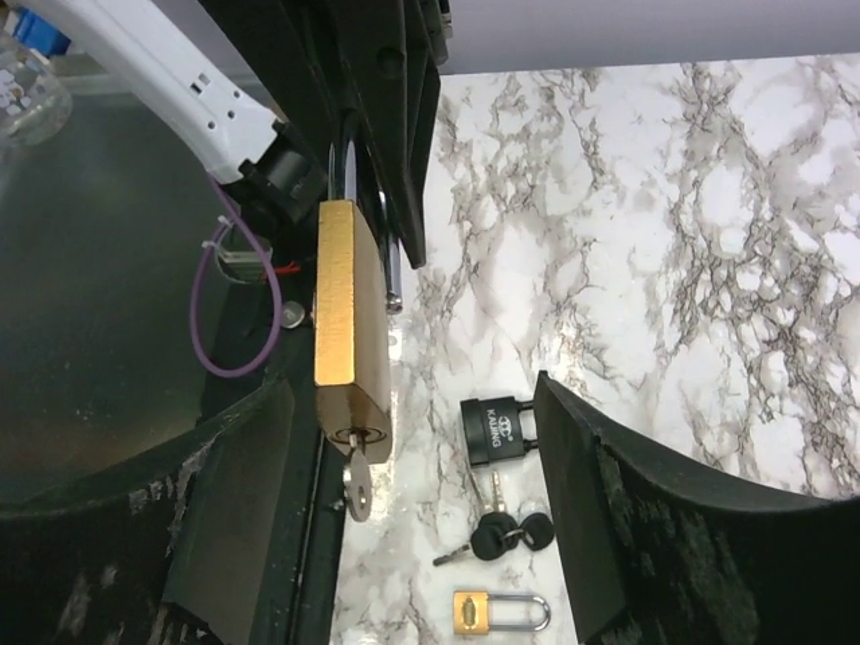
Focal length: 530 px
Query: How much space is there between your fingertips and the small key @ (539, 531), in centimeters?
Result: Roughly 32.1 cm
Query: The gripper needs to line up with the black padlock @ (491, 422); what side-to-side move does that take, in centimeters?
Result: Right by 5.5 cm
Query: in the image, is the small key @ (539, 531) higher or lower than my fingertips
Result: Lower
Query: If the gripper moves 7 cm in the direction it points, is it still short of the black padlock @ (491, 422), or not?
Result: Yes
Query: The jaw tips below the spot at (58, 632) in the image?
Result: No
